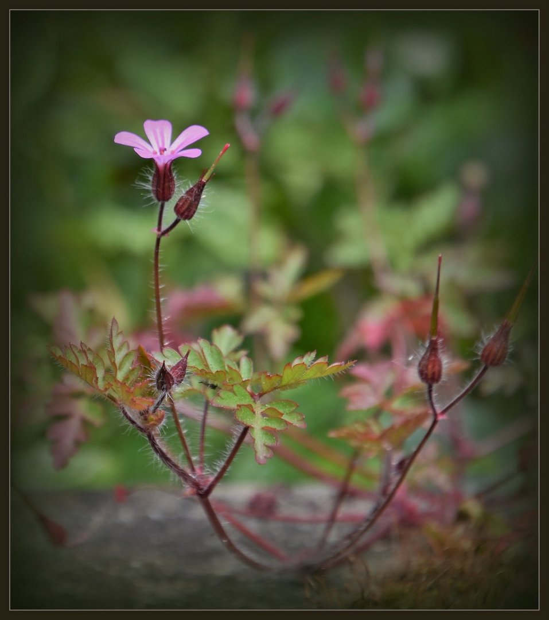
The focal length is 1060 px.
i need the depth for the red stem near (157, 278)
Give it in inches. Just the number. 7.0
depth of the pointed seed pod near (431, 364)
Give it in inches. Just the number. 6.9
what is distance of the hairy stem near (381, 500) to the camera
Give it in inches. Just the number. 7.8
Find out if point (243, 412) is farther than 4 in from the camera yes
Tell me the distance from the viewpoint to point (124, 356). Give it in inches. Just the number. 6.9
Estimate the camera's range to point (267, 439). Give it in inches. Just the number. 6.8
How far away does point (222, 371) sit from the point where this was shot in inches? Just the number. 6.8
